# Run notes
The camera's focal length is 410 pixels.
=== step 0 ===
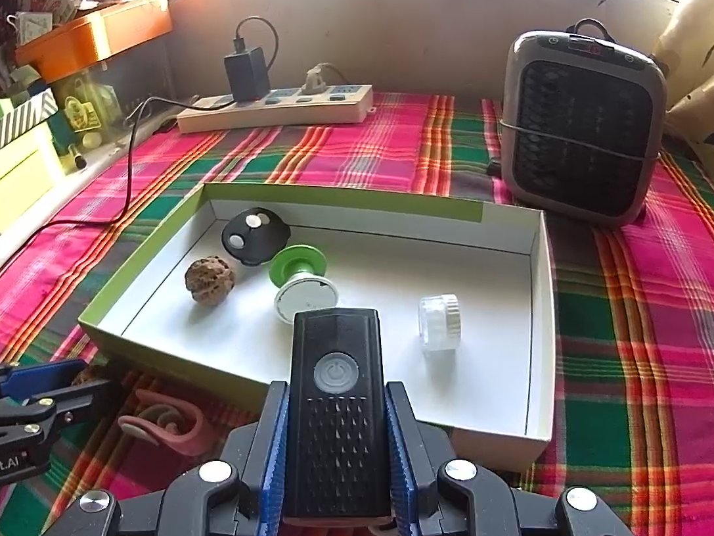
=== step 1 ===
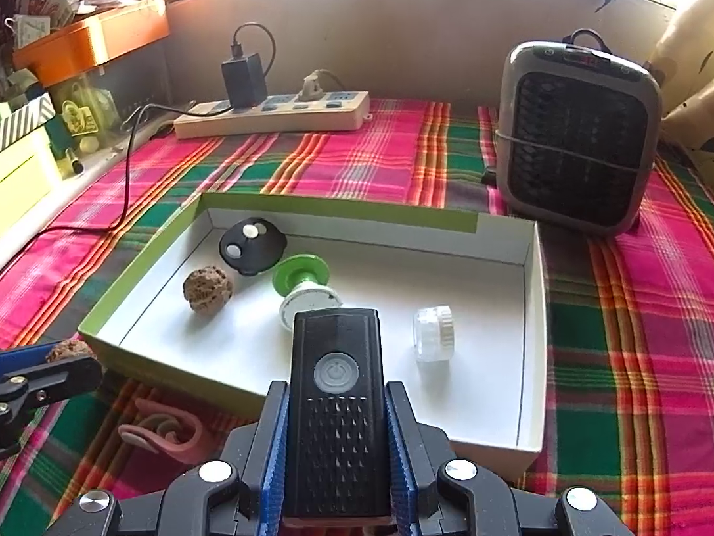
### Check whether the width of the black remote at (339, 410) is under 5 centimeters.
yep

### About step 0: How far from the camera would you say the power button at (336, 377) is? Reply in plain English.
Somewhere near 11.3 centimeters.

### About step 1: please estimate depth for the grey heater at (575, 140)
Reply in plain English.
Around 21.8 centimeters.

